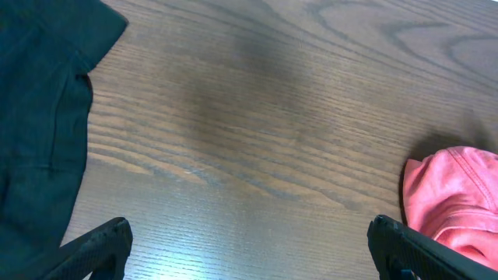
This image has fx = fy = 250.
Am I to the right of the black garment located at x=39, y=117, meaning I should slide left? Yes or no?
yes
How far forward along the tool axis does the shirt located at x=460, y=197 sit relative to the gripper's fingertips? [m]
0.144 m
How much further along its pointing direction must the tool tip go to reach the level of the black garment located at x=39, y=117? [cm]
17.3 cm
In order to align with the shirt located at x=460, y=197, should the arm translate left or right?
right
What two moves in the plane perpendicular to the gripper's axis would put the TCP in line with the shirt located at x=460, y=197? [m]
0.225 m right / 0.101 m down
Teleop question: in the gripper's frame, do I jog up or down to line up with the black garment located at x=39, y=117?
down
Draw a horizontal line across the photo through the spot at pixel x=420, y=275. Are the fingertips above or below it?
above
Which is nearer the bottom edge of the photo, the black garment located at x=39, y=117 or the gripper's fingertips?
the gripper's fingertips
